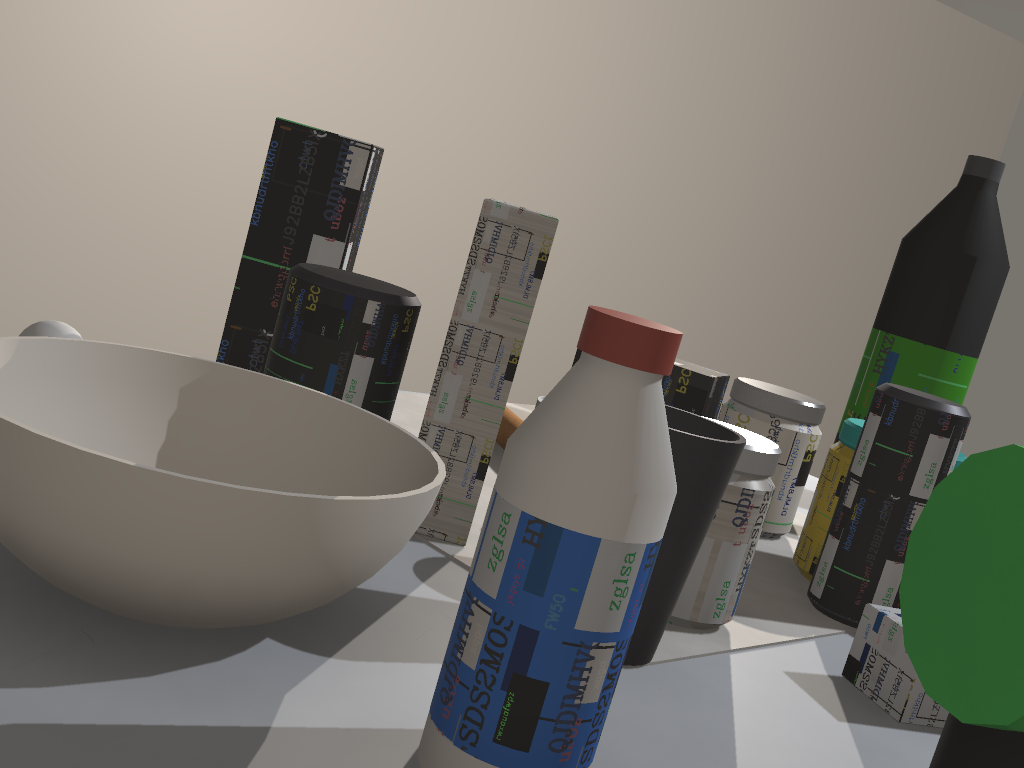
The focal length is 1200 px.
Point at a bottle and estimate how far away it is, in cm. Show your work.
Location: (561, 561)
Edges: (482, 528), (649, 577)
Size in the image = sqrt((649 - 482)^2 + (577 - 528)^2) = 174 px
Real size ≈ 5.3 cm
Depth = focal length * real size / size in the image = 1200 * 5.3 / 174 = 36.6 cm
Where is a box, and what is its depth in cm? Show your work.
Location: (482, 357)
Edges: (428, 536), (522, 207)
Size in the image = sqrt((522 - 428)^2 + (536 - 207)^2) = 342 px
Real size ≈ 17.2 cm
Depth = focal length * real size / size in the image = 1200 * 17.2 / 342 = 60.4 cm
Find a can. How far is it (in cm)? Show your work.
Location: (885, 499)
Edges: (848, 624), (926, 393)
Size in the image = sqrt((926 - 848)^2 + (624 - 393)^2) = 244 px
Real size ≈ 13.5 cm
Depth = focal length * real size / size in the image = 1200 * 13.5 / 244 = 66.4 cm
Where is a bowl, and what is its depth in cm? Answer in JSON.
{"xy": [189, 523], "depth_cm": 36.9}
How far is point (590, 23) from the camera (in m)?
4.723
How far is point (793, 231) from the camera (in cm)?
550.0
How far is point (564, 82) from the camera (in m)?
4.739
